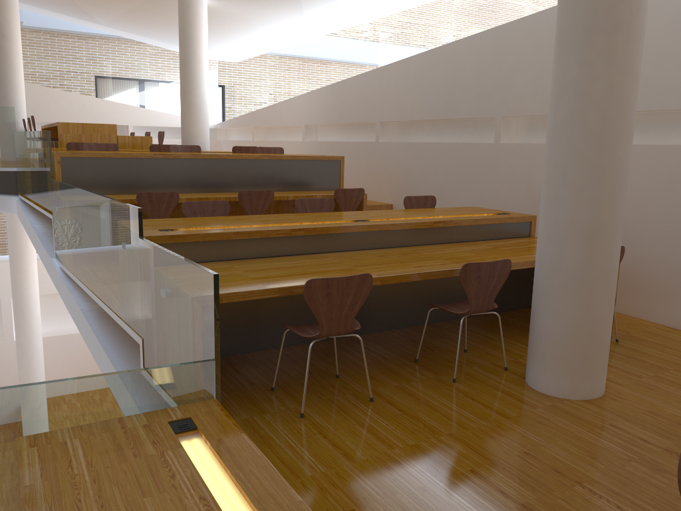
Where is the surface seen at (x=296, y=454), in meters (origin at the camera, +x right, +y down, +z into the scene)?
(-0.19, 0.86, 2.54)

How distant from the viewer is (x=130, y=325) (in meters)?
3.66

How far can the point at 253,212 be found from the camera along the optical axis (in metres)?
5.96

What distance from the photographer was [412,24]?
7.22m

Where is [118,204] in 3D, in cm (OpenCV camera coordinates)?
(-138, -32, 366)

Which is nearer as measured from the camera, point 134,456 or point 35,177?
point 134,456

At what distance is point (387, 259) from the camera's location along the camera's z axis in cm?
378

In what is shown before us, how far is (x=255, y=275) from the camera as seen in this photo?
3.25m

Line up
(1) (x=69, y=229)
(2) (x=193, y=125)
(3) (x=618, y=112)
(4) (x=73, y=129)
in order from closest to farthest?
1. (3) (x=618, y=112)
2. (1) (x=69, y=229)
3. (4) (x=73, y=129)
4. (2) (x=193, y=125)

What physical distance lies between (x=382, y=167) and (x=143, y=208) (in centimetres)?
342

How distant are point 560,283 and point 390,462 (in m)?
1.34

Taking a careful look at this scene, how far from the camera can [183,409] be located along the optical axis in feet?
7.96

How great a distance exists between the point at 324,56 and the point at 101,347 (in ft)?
20.9

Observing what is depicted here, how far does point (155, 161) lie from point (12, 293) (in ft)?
19.5

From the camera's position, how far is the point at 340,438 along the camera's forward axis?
8.84ft

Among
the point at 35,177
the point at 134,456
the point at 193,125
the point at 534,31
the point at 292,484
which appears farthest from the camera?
the point at 193,125

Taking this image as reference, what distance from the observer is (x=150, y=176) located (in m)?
6.06

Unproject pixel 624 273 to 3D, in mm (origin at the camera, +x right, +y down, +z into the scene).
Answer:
(2339, 151, 4863)

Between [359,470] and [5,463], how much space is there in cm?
136

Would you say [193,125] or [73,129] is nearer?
[73,129]

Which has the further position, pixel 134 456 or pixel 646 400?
pixel 646 400

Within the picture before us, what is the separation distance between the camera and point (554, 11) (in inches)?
208

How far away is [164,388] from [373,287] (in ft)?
6.55
